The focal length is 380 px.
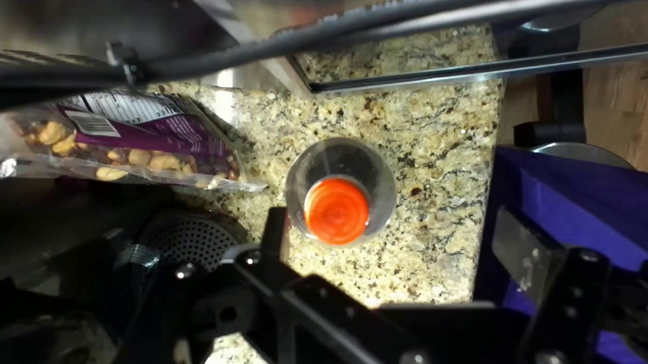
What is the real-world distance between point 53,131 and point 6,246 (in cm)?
8.1

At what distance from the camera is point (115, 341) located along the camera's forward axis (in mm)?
234

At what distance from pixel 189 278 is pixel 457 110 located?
1.101 ft

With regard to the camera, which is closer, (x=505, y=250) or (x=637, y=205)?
(x=505, y=250)

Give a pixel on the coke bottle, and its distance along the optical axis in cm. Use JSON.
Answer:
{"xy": [336, 209], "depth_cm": 16.6}

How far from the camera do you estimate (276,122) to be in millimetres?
389

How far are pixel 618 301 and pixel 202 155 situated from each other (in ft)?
0.954

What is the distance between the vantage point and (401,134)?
384 mm

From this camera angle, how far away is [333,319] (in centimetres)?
8.3

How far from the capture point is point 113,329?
24.3cm

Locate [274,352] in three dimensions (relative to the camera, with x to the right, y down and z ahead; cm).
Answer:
(-1.3, 4.6, 10.3)

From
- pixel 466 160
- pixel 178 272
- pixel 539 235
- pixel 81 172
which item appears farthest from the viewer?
pixel 466 160

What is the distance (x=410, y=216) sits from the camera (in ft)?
1.294

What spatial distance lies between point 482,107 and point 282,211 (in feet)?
0.963

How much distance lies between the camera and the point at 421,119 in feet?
1.250

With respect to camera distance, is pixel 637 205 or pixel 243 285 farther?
pixel 637 205

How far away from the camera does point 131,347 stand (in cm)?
8.1

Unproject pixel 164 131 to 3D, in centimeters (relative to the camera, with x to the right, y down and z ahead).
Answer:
(-13.2, -4.2, 31.7)

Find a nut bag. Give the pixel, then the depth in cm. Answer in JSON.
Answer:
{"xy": [143, 141], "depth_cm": 28.8}
